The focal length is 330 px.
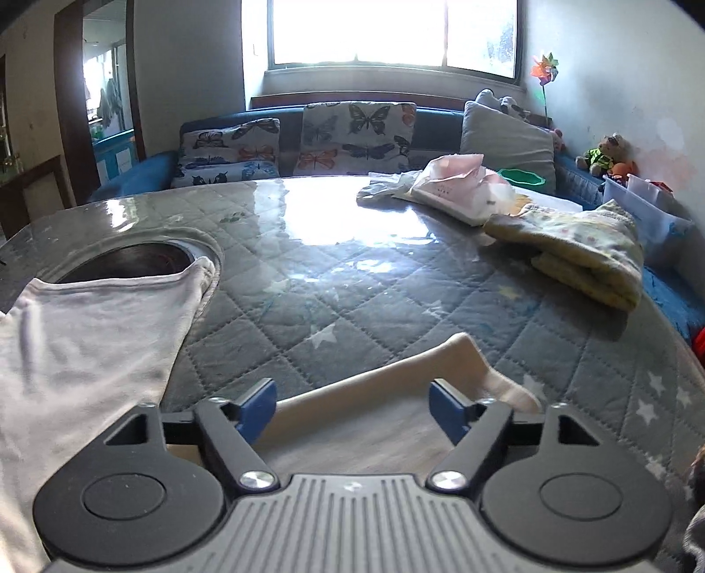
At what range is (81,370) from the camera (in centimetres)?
18.1

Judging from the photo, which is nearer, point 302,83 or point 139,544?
point 139,544

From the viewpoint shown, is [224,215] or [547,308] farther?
[224,215]

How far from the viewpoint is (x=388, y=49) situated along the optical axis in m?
1.996

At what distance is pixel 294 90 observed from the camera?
204.6 cm

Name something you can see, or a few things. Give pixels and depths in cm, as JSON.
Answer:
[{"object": "tabletop", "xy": [353, 287], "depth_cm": 26.6}]

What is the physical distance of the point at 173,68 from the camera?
141.2 cm

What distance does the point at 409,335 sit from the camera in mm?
222

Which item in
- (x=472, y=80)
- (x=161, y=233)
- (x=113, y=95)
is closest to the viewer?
(x=161, y=233)

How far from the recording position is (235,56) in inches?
56.66

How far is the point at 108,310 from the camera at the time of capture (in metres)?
0.241

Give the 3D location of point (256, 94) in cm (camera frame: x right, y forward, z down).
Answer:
(-67.3, 183.8, -144.3)

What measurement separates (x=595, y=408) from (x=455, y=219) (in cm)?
28.5

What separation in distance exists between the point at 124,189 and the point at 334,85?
167.6cm

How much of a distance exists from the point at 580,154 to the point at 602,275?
1955 mm

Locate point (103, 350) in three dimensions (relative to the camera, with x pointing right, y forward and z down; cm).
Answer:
(-19.9, 20.1, 3.6)

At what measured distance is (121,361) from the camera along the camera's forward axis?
192 millimetres

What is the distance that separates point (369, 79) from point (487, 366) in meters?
2.532
